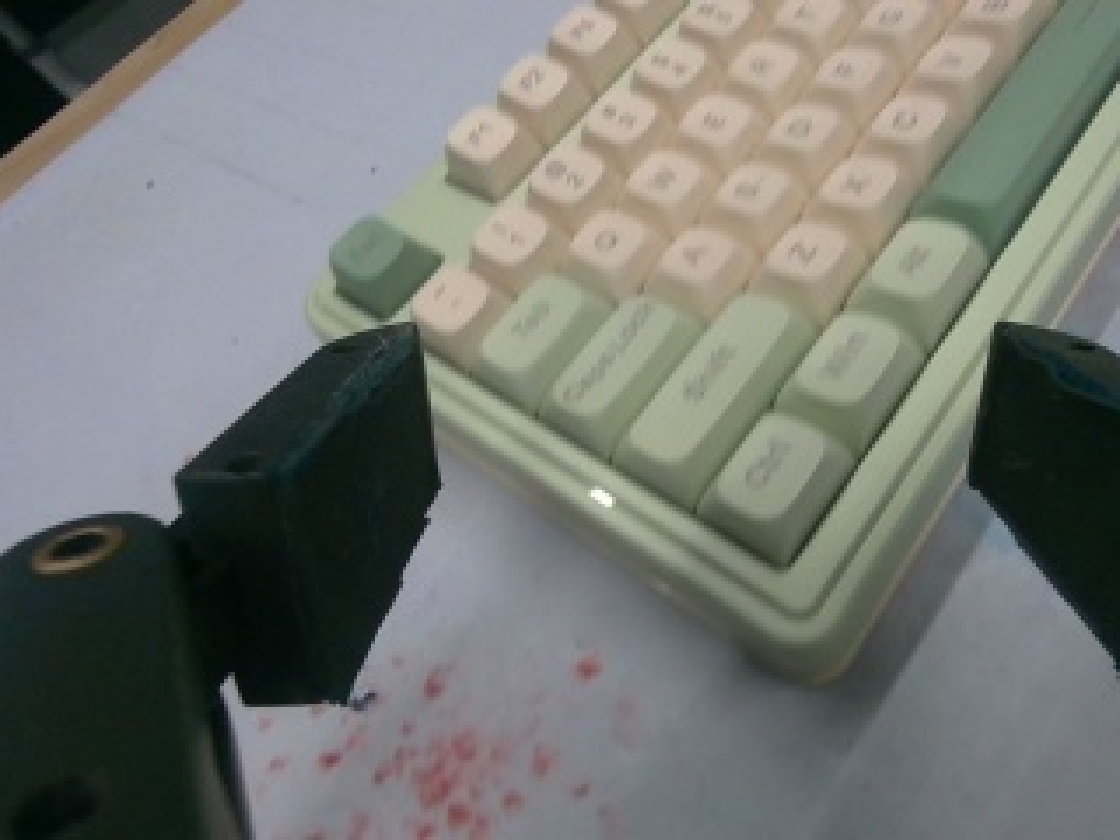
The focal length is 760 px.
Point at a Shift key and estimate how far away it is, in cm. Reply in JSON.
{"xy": [708, 404], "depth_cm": 13.0}
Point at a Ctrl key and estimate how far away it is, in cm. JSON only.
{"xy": [782, 481], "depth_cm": 12.0}
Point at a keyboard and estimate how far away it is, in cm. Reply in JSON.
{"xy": [719, 239], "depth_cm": 14.8}
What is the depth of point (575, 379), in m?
0.14
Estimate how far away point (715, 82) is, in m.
0.17
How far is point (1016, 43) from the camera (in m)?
0.16
